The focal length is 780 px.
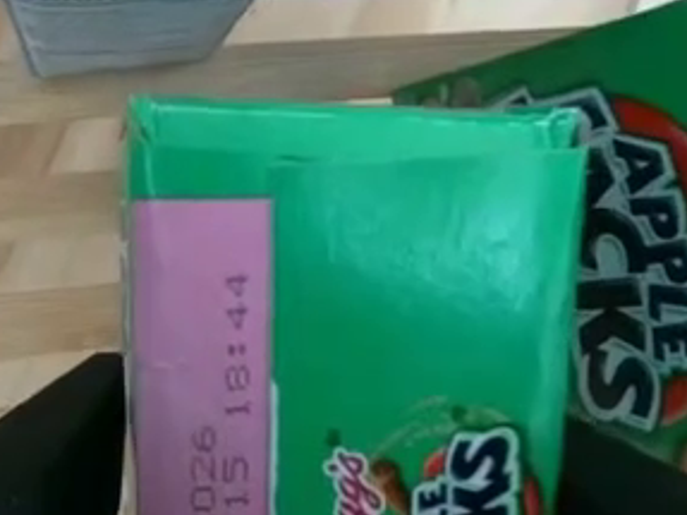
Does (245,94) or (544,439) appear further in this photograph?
(245,94)

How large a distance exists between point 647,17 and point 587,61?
13 millimetres

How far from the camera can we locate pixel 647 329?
128 millimetres

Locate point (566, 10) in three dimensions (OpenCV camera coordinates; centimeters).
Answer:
(5.6, -6.4, 21.3)

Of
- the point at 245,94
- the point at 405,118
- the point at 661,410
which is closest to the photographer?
the point at 405,118

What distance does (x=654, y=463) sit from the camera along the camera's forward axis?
78 mm

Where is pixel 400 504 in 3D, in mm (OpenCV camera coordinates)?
(5, 23, 74)

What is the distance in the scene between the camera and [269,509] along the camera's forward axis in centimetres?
7.3

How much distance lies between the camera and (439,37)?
0.197 m

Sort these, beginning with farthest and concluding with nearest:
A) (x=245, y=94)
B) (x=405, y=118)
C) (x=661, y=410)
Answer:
(x=245, y=94) → (x=661, y=410) → (x=405, y=118)

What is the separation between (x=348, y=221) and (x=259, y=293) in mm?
10

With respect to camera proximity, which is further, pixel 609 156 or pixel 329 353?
pixel 609 156

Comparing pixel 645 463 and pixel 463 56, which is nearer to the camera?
pixel 645 463

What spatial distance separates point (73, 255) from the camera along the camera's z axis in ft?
0.560

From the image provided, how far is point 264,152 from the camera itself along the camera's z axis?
0.069 metres

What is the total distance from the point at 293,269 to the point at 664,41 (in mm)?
72

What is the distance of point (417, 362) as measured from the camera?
0.073m

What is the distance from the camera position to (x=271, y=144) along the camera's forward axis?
69mm

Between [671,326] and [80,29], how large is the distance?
102mm

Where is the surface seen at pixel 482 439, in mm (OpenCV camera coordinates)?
(12, 17, 74)

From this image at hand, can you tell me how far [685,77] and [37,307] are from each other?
13.3 centimetres

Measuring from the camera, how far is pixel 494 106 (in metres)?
0.154

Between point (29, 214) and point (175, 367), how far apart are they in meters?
0.113
